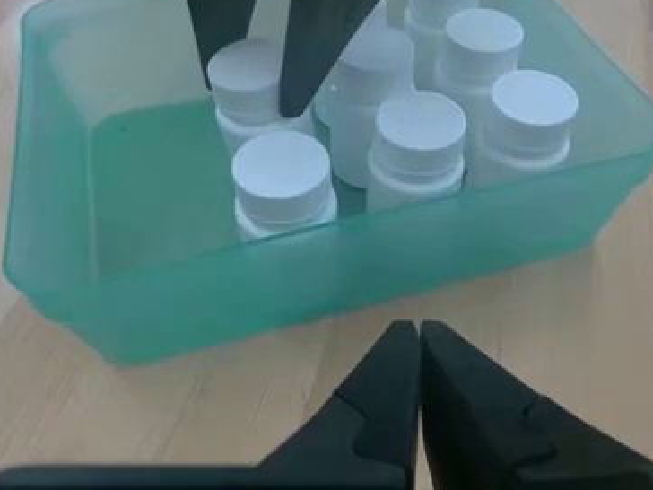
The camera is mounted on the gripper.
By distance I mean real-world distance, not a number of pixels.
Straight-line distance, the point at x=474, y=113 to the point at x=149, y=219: 0.166 metres.
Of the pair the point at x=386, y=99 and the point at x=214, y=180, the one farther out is the point at x=214, y=180.
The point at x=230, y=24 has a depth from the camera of 0.256 metres.
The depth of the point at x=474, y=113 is 0.277 metres.
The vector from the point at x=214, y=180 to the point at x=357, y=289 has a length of 0.111 metres.
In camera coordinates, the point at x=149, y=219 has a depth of 0.295 metres.
